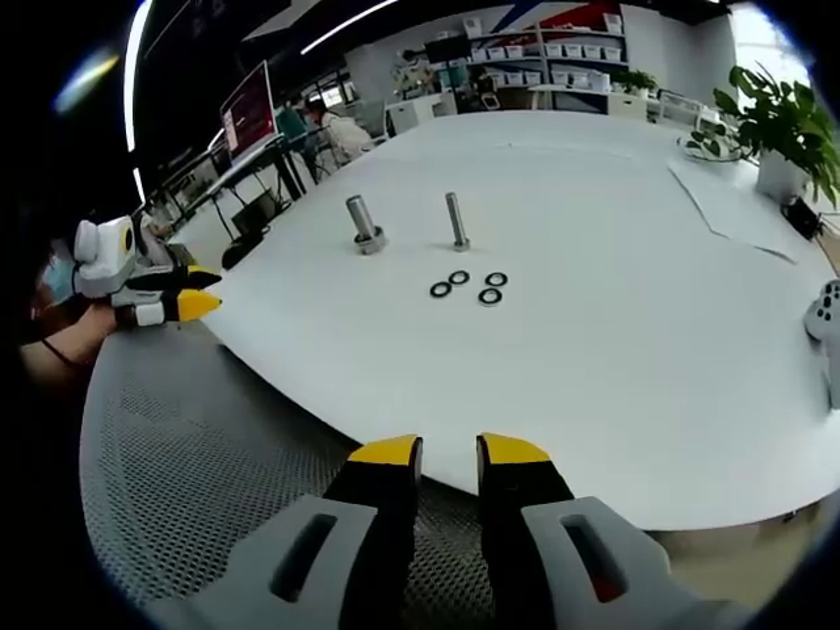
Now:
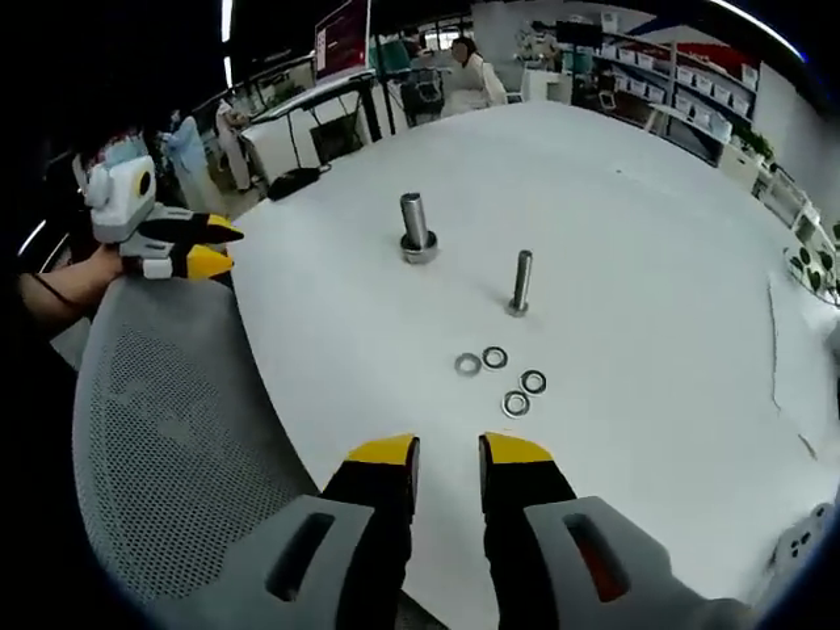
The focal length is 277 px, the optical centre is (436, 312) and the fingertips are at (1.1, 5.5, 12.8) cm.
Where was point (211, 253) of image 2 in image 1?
[200, 293]
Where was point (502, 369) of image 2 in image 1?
[467, 282]
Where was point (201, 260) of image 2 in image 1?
[191, 300]
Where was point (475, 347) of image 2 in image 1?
[441, 278]
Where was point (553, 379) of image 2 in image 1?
[510, 273]
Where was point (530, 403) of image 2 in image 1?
[501, 292]
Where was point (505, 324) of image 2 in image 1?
[457, 257]
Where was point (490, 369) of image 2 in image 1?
[458, 285]
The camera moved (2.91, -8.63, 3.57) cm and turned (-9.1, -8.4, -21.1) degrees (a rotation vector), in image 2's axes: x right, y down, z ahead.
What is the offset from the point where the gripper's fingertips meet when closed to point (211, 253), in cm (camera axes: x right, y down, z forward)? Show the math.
Same point in image 1: (200, 293)
Lens distortion: too large to triangulate
Depth by eye ~ 18.7 cm
Right of the camera ~ -20.6 cm
Down from the camera ~ -5.4 cm
From the fingertips = (right, down, depth) - fingertips = (-20.6, -5.4, 18.7) - (1.1, 5.5, 12.8) = (-21.7, -10.9, 5.9) cm
Between the fingers? no
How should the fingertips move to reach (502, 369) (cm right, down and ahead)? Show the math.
Same point in image 1: (467, 282)
Lens distortion: small
Without the rotation = (467, 282) rotated by (9.1, 8.4, 21.1) degrees = (527, 257)
Disparity in y = 257 - 369 = -112 px
Pixels from centre = 257 - 312 = -55 px
Depth = (focal length * move down - pixels from centre * move ahead) / disparity = (277 * (-8.63) - (-55) * 3.57) / (-112) = (-2390.51 - (-196.35)) / (-112) = -2194.16 / (-112) = 19.6 cm
Right of the camera = (x - centre x) * depth / focal length = (502 - 436) * 19.6 / 277 = 4.7 cm
Down from the camera = (y - centre y) * depth / focal length = (369 - 312) * 19.6 / 277 = 4.0 cm
From the fingertips = (right, down, depth) - fingertips = (4.7, 4.0, 19.6) - (1.1, 5.5, 12.8) = (3.6, -1.5, 6.8) cm
Between the fingers? no
